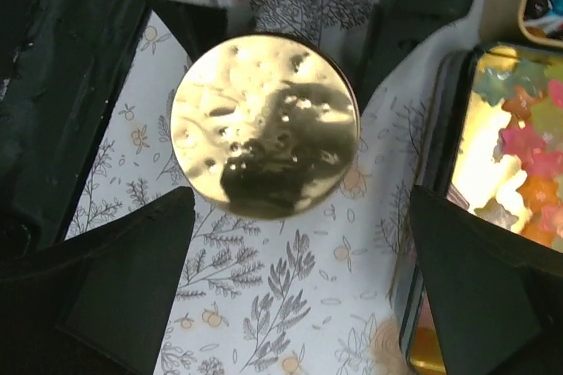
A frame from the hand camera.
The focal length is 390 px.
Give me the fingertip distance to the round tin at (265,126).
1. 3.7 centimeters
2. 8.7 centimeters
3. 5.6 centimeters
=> 1. 3.7 centimeters
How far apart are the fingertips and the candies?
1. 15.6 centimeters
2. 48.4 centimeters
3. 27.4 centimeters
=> 1. 15.6 centimeters
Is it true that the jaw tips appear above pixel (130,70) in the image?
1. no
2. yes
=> 1. no
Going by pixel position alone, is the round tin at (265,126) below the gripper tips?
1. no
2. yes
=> 1. no
